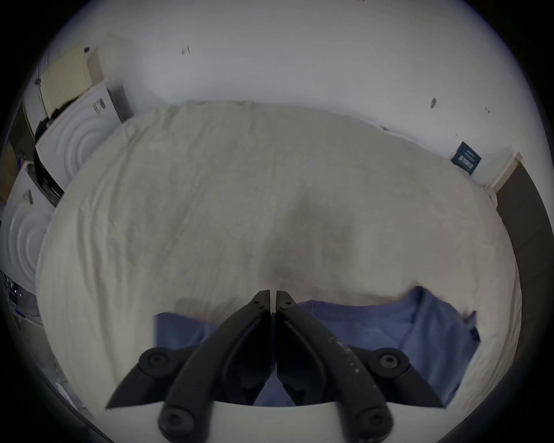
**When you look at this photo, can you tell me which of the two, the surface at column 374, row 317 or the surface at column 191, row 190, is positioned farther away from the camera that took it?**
The surface at column 191, row 190.

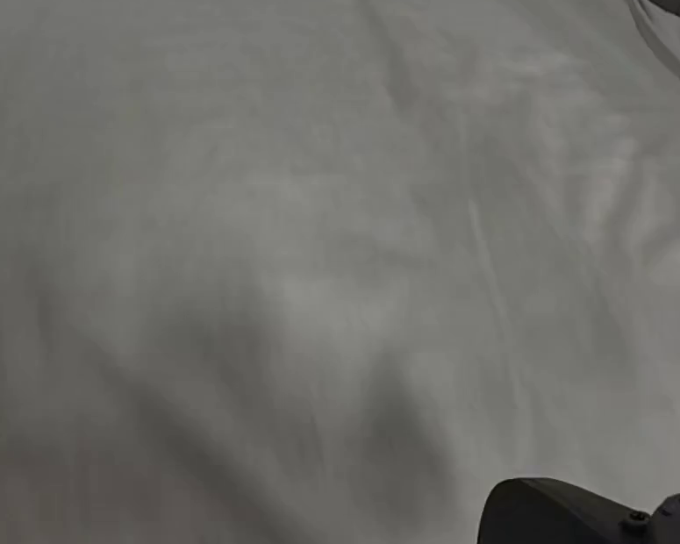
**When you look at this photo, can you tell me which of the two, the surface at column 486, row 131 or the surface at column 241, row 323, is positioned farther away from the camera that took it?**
The surface at column 486, row 131.

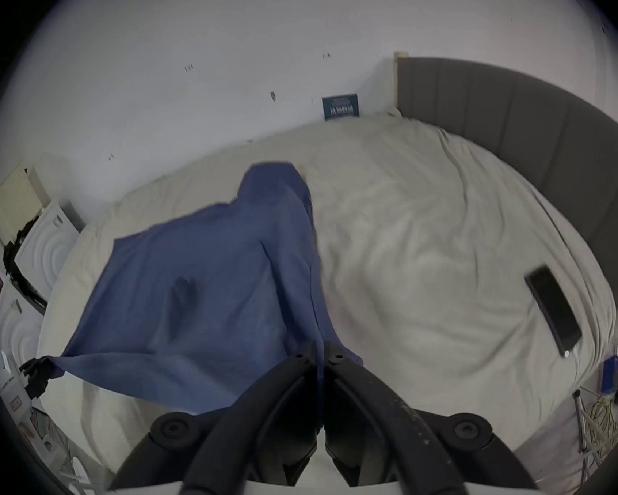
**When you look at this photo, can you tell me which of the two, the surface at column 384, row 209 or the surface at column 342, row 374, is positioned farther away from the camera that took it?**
The surface at column 384, row 209.

